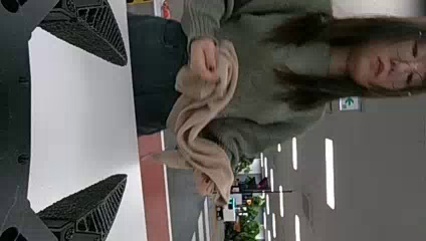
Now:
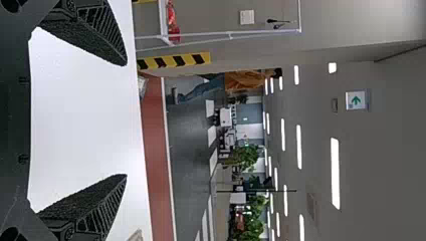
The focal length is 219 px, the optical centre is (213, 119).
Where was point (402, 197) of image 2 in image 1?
[394, 196]
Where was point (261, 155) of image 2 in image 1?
[257, 156]
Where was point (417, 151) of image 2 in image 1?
[408, 150]
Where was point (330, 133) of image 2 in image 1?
[324, 133]
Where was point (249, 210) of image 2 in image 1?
[245, 211]
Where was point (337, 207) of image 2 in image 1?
[331, 207]
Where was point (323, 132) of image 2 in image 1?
[317, 132]
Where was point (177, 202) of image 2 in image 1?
[172, 203]
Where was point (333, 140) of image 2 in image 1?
[327, 140]
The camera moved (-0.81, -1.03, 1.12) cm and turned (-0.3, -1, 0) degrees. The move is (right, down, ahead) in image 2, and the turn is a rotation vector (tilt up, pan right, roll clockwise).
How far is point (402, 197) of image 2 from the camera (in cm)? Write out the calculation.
Match in image 1: (394, 196)
Lens distortion: small
Corrected for the turn = (394, 196) rotated by (0.3, 1, 0) degrees = (400, 196)
Shift in x = 400 − 402 = -2 px, too small to triangulate
Estimated depth ≈ 228.4 cm
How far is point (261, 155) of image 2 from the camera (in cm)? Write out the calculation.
Match in image 1: (257, 156)
Lens distortion: small
Corrected for the turn = (257, 156) rotated by (0.3, 1, 0) degrees = (261, 155)
Shift in x = 261 − 261 = 0 px, too small to triangulate
Estimated depth ≈ 921.7 cm
